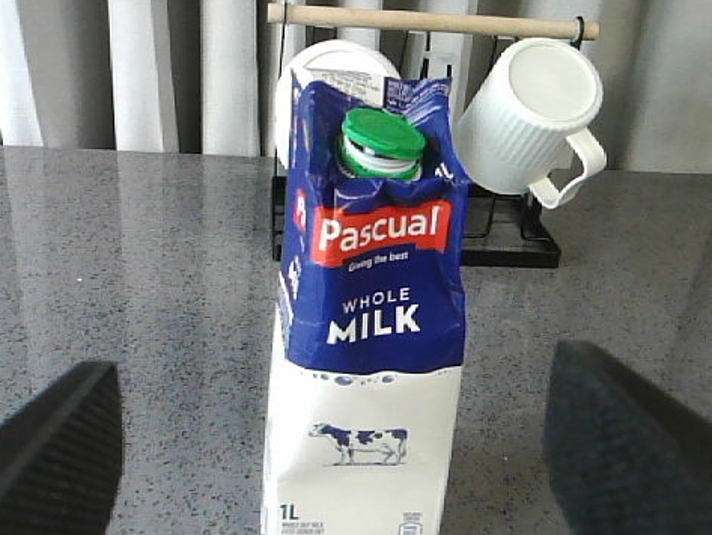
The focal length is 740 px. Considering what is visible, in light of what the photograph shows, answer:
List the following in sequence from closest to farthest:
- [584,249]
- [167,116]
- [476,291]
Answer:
[476,291] < [584,249] < [167,116]

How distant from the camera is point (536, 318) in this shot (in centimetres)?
51.7

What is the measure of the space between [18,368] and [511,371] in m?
0.29

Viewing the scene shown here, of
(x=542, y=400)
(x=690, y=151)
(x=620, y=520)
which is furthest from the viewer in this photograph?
(x=690, y=151)

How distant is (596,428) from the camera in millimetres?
94

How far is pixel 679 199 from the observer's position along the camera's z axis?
72.4 cm

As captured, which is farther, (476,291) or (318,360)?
(476,291)

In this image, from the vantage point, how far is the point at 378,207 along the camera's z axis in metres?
0.25

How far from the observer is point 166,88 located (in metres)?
0.70

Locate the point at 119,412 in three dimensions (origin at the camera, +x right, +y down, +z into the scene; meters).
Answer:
(-0.032, 0.019, 0.101)

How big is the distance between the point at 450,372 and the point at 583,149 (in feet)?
0.87

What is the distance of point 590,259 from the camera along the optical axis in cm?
60.0

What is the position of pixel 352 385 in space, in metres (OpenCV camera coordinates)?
(-0.001, 0.043, 0.275)

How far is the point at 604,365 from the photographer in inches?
3.80

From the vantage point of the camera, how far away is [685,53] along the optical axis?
0.73m

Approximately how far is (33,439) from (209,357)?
1.227ft

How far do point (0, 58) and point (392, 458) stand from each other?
0.57m

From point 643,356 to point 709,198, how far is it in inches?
12.62

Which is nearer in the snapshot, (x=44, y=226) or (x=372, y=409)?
(x=372, y=409)

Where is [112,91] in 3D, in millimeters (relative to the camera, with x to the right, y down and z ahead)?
(-246, -178, 735)

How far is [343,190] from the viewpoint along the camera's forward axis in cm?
24.8

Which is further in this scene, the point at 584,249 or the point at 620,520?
the point at 584,249

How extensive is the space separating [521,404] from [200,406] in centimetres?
18.3
